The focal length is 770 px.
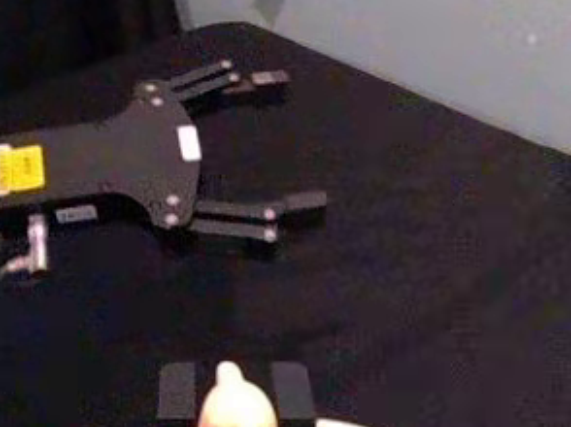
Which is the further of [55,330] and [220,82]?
[55,330]

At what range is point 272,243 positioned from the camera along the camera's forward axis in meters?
0.33

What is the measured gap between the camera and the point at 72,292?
1.576 ft

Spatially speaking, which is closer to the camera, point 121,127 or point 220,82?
point 121,127

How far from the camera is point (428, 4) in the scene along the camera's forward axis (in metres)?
0.60

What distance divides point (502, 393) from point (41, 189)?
23.4 centimetres

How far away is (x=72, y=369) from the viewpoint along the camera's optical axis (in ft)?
1.39

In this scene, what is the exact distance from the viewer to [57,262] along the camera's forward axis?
508mm

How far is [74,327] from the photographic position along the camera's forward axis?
1.481 feet

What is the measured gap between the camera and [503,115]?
1.916 ft

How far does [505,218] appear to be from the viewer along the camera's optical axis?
492 millimetres

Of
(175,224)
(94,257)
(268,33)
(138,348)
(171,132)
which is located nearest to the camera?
(175,224)

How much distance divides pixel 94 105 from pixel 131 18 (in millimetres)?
253

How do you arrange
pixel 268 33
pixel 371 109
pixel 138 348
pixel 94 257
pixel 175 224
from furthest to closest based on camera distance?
pixel 268 33 > pixel 371 109 > pixel 94 257 > pixel 138 348 > pixel 175 224

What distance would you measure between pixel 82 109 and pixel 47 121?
35 millimetres

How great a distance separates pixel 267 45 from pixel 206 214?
47.7cm

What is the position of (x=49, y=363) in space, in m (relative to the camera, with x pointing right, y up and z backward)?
(-0.134, -0.085, -0.428)

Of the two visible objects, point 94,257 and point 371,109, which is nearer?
point 94,257

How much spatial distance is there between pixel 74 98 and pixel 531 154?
0.43 metres

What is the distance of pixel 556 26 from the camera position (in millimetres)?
509

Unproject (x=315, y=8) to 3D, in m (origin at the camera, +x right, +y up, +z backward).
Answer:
(0.028, 0.197, -0.727)

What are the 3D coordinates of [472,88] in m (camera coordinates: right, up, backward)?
(0.142, 0.097, -0.597)

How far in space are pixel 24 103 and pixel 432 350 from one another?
1.688 feet
